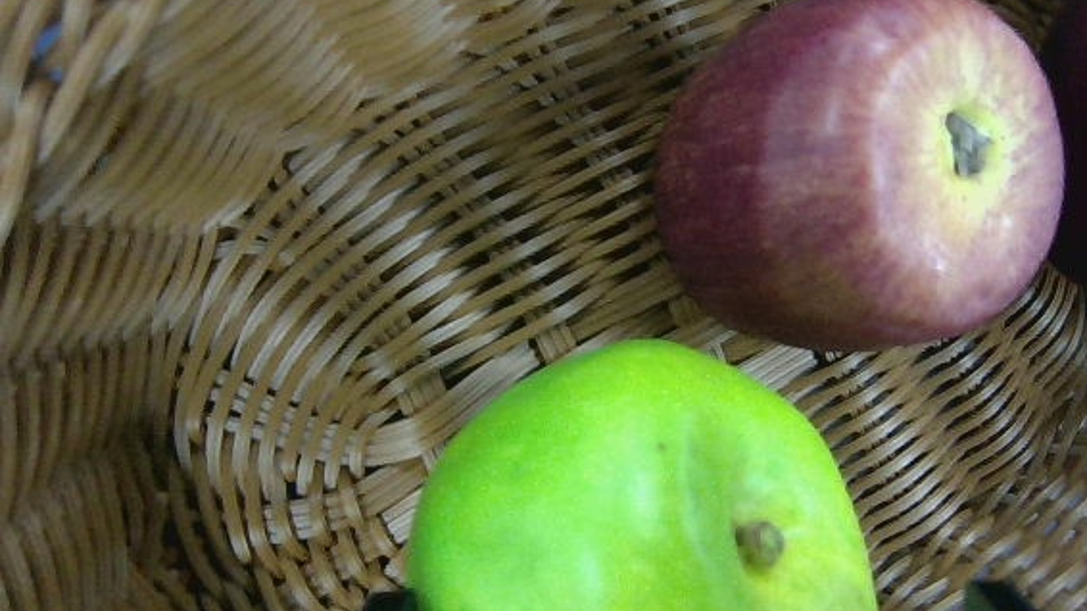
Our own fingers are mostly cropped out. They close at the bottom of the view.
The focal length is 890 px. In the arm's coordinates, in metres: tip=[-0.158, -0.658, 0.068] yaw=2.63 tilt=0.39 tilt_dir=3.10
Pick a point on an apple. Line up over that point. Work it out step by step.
Apple: at (642, 569)
Spot straight below the gripper: (684, 604)
Gap right in the image ~ -0.018 m
Gap up in the image ~ 0.014 m
Image right, in the arm's axes = (cos(yaw), sin(yaw)) = (cos(2.63), sin(2.63)) = (-0.872, 0.490)
Image up, in the arm's axes = (-sin(yaw), cos(yaw)) = (-0.490, -0.872)
Move = gap right * image right + gap up * image up = -0.018 * (-0.872, 0.490) + 0.014 * (-0.490, -0.872) = (0.009, -0.021) m
New position = tip + move = (-0.158, -0.658) + (0.009, -0.021) = (-0.149, -0.679) m
Length of the move = sqrt(0.009**2 + (-0.021)**2) = 0.023 m
Lined up before moving (within 0.02 m)? 0.023 >= 0.02, so no
